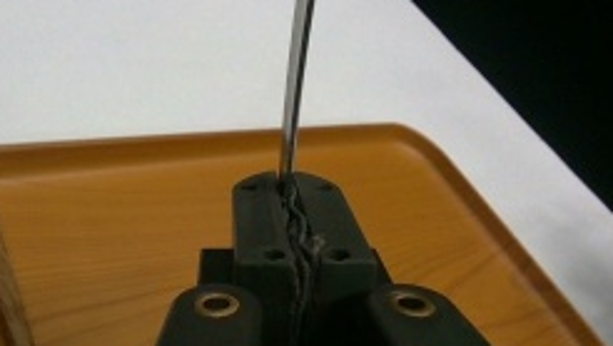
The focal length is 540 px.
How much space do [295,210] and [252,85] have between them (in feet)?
0.775

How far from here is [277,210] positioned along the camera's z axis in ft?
0.327

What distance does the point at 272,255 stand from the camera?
0.282ft

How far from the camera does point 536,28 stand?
1143 mm

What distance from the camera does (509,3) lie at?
3.862ft

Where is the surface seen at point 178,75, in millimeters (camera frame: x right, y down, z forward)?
(-70, -53, 291)

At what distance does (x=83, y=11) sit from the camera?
0.283 meters

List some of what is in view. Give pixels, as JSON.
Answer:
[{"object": "thin metal handle", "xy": [300, 63]}]

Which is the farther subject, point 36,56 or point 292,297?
point 36,56

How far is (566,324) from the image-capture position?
33.4 centimetres

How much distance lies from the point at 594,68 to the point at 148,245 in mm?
1067

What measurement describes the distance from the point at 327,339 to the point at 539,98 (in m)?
1.158

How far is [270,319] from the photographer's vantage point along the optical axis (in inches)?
3.23

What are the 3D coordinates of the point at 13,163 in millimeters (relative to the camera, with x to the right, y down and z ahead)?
(-107, -4, 185)

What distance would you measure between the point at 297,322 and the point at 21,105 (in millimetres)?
185

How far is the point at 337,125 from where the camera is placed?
326 millimetres

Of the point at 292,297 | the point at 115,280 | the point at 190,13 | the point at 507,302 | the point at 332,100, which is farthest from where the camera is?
the point at 332,100

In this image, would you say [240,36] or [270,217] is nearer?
[270,217]
